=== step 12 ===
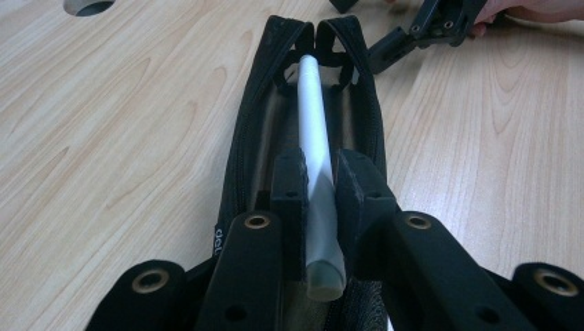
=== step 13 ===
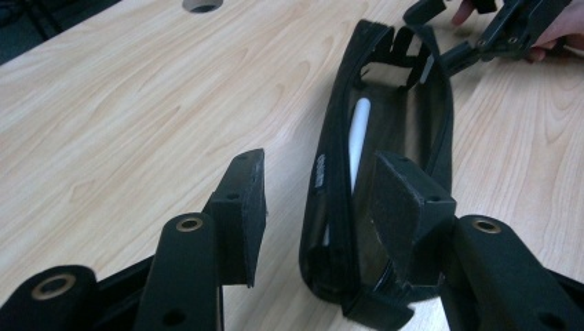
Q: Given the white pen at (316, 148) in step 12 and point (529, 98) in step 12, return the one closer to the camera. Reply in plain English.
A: Measured from the camera, the closer of the white pen at (316, 148) in step 12 and point (529, 98) in step 12 is the white pen at (316, 148) in step 12.
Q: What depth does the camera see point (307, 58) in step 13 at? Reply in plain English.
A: Point (307, 58) in step 13 lies at roughly 30.4 centimeters from the camera.
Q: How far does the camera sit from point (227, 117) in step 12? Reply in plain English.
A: The camera sees point (227, 117) in step 12 at a depth of 22.8 centimeters.
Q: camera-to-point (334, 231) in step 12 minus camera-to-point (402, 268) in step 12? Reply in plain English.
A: The offset in depth of point (334, 231) in step 12 relative to point (402, 268) in step 12 is 2.9 centimeters.
